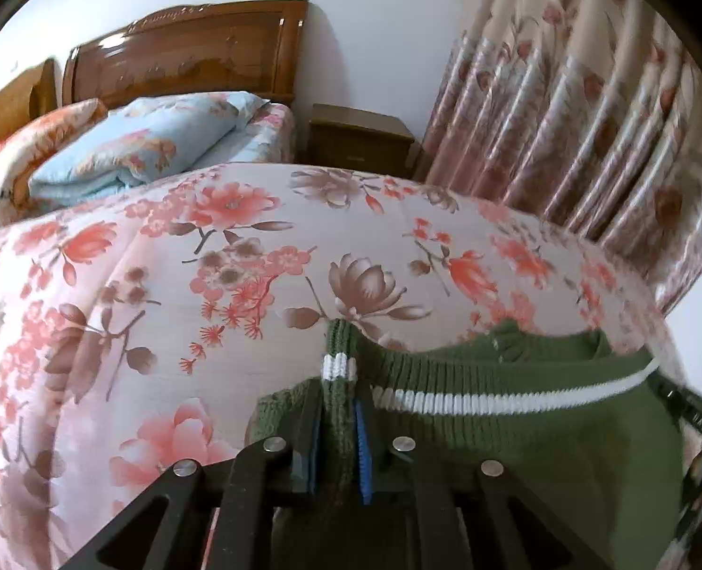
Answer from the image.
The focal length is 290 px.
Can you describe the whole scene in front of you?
I'm in a bedroom, with my black gripper fingers at a green knitted garment that has a white stripe. It lies on floral-printed fabric. Bedding, dark wooden furniture and a long curtain are in the background.

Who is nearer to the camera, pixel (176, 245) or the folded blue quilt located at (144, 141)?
Of pixel (176, 245) and the folded blue quilt located at (144, 141), the one in front from the camera's view is pixel (176, 245).

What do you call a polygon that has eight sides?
A polygon with eight sides is called an octagon.

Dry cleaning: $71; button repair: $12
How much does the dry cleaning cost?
$71

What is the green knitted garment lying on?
The green knitted garment is lying on a pale fabric surface with a floral print.

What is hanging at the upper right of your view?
It is a shiny, patterned curtain.

